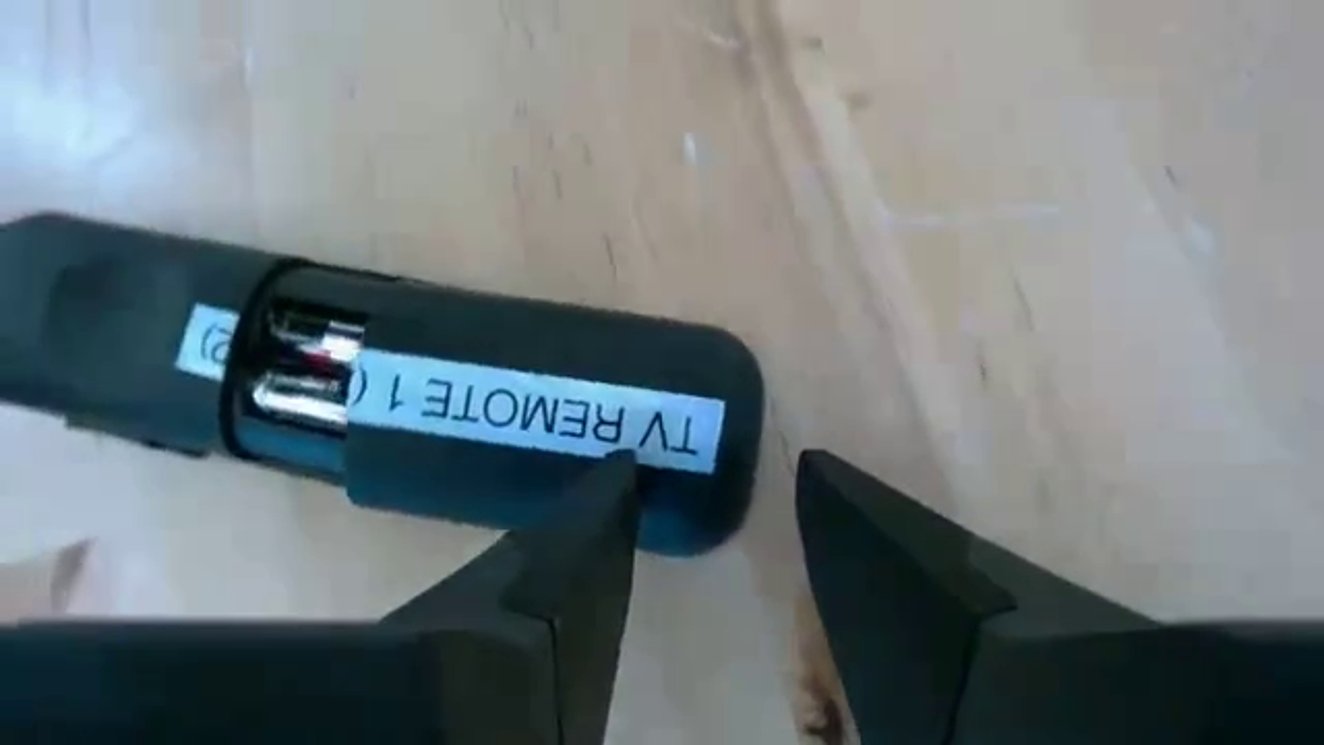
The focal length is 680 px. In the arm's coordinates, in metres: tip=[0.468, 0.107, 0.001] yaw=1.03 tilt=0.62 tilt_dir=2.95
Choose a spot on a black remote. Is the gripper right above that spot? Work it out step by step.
Black remote: at (394, 414)
Going straight down, the gripper lands at: (721, 487)
Offset right in the picture ≈ -0.051 m
Offset up in the picture ≈ 0.011 m
Picture right, in the arm's axes = (cos(yaw), sin(yaw)) = (cos(1.03), sin(1.03)) = (0.515, 0.857)
Picture up, in the arm's axes = (-sin(yaw), cos(yaw)) = (-0.857, 0.515)
Move = offset right × picture right + offset up × picture up = -0.051 × (0.515, 0.857) + 0.011 × (-0.857, 0.515) = (-0.036, -0.038) m
New position = tip + move = (0.468, 0.107) + (-0.036, -0.038) = (0.432, 0.069) m
Distance to move = √((-0.036)² + (-0.038)²) = 0.052 m
Lined up (within 0.02 m)? 0.052 ≥ 0.02, so no
